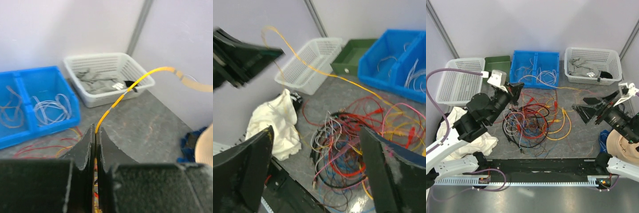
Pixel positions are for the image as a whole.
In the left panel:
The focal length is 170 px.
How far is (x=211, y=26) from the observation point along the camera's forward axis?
0.65m

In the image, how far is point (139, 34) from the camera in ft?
2.93

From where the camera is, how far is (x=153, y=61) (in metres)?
0.88

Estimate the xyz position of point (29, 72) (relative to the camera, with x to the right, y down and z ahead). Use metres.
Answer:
(-0.279, -0.124, 0.612)

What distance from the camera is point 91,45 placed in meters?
0.79

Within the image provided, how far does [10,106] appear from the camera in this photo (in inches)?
24.04

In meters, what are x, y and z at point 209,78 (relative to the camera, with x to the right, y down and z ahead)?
(0.408, -0.110, 0.705)

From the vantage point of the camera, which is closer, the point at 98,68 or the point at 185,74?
the point at 185,74

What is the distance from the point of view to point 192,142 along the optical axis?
65.0 cm

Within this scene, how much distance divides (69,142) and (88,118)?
13.1cm

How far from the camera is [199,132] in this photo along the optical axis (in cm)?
67.8

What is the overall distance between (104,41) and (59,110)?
0.40 meters

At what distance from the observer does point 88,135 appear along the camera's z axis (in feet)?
0.38

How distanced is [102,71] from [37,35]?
1.202 ft

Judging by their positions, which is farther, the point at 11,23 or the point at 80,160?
the point at 11,23

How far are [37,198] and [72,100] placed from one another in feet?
1.86

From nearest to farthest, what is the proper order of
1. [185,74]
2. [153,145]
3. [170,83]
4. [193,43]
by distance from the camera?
[153,145]
[193,43]
[185,74]
[170,83]

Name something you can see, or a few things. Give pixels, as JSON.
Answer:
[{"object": "yellow cable", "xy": [125, 94]}]
